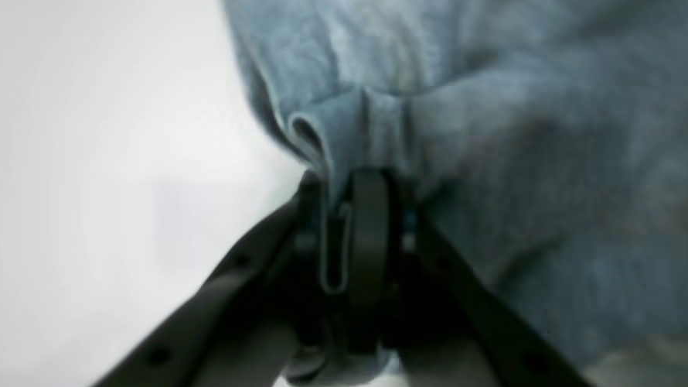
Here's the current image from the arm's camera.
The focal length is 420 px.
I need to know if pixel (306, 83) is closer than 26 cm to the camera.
yes

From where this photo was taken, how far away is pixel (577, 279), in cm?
13.3 cm

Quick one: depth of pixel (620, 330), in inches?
5.4 in

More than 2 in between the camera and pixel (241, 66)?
yes

